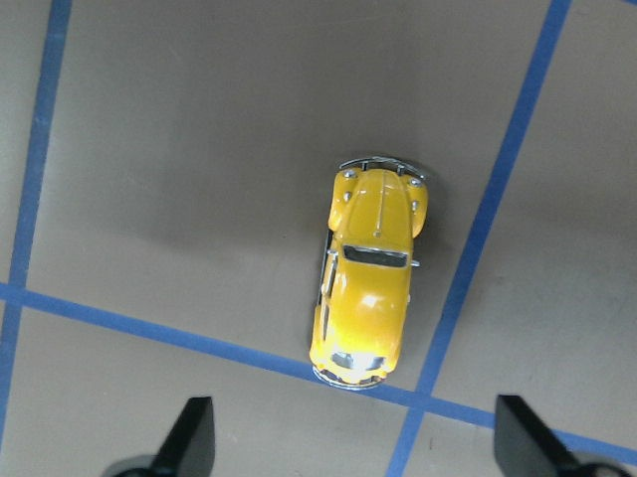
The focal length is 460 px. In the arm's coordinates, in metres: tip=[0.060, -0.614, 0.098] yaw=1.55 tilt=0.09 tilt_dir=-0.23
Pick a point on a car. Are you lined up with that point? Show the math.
Car: at (379, 196)
Spot straight below the gripper: (349, 338)
Error right in the picture ~ 0.016 m
Error up in the picture ~ 0.066 m
Picture right, in the arm's axes = (cos(yaw), sin(yaw)) = (cos(1.55), sin(1.55)) = (0.021, 1.000)
Picture up, in the arm's axes = (-sin(yaw), cos(yaw)) = (-1.000, 0.021)
Move = error right * picture right + error up * picture up = 0.016 * (0.021, 1.000) + 0.066 * (-1.000, 0.021) = (-0.066, 0.017) m
Goal = tip + move = (0.060, -0.614) + (-0.066, 0.017) = (-0.006, -0.597) m
Length of the move = sqrt((-0.066)**2 + 0.017**2) = 0.068 m
Lined up (within 0.02 m)? 0.068 >= 0.02, so no
